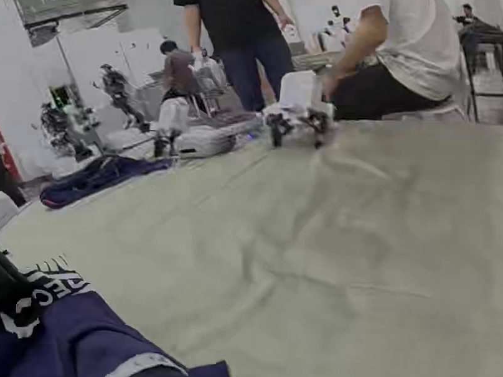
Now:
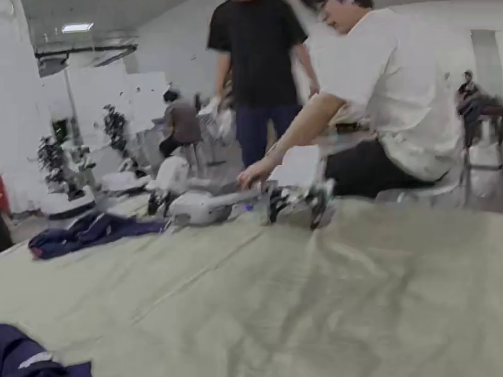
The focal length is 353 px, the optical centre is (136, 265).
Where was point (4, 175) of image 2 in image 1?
[10, 145]
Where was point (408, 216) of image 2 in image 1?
[412, 131]
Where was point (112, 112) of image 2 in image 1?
[110, 71]
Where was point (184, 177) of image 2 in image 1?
[185, 116]
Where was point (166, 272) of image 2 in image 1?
[175, 198]
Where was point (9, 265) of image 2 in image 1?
[24, 218]
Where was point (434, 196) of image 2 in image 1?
[439, 115]
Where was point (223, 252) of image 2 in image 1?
[229, 175]
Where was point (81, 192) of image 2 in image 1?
[88, 152]
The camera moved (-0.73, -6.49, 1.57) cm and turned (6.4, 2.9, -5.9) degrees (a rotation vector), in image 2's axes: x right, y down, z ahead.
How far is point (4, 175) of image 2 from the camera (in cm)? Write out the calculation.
Same point in image 1: (10, 145)
Lens distortion: too large to triangulate
Depth ≈ 443.8 cm
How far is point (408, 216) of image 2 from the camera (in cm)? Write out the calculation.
Same point in image 1: (412, 131)
Lens distortion: too large to triangulate
Depth ≈ 69.4 cm
